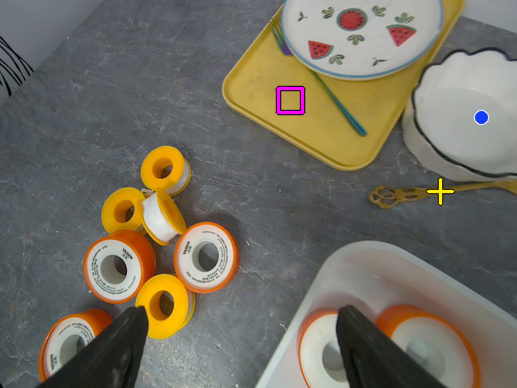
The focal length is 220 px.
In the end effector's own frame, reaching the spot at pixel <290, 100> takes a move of 2.6 inches right, 2.4 inches up and 10.2 inches forward.
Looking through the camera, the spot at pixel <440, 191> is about 9.4 inches away.
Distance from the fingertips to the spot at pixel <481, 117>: 13.3 inches.
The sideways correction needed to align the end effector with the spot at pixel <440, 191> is 8.6 inches right.
